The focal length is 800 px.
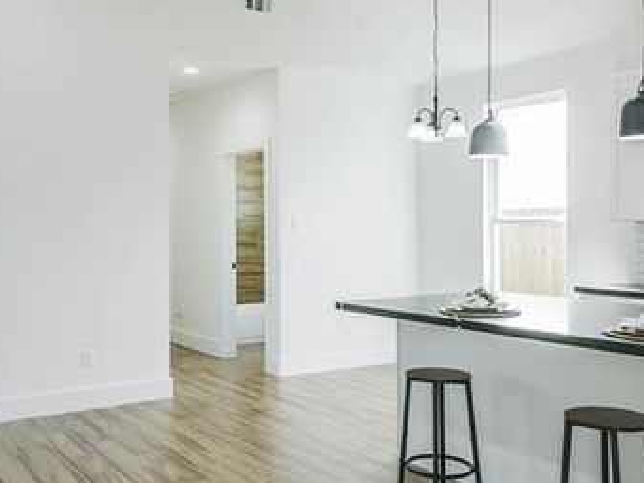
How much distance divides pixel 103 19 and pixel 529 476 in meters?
4.27

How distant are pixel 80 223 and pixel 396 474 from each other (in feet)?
9.60

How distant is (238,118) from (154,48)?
169cm

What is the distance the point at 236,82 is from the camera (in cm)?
771

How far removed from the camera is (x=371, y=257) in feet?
25.2

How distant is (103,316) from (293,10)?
9.51ft

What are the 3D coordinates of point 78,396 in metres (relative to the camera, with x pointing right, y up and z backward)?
(-1.77, -1.12, -5.79)

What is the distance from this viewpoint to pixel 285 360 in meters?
7.10

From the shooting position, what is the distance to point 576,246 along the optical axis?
21.3 feet

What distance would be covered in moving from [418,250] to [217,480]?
4130 mm

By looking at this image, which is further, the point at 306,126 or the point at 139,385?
the point at 306,126

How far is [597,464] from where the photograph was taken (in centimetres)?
352

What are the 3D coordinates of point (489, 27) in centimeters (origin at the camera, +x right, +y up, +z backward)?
(135, 174, -651)

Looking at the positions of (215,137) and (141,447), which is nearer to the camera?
(141,447)

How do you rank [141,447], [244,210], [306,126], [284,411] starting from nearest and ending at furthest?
1. [141,447]
2. [284,411]
3. [306,126]
4. [244,210]

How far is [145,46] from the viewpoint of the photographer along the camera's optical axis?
6055 millimetres

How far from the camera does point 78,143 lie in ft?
19.0

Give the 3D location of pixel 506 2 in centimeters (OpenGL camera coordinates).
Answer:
(140, 183, -613)

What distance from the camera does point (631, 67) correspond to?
19.1ft

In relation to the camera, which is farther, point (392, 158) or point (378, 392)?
point (392, 158)

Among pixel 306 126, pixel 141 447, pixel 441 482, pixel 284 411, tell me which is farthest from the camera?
pixel 306 126

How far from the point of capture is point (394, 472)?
14.5 feet

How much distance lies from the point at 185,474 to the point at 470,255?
3829 millimetres
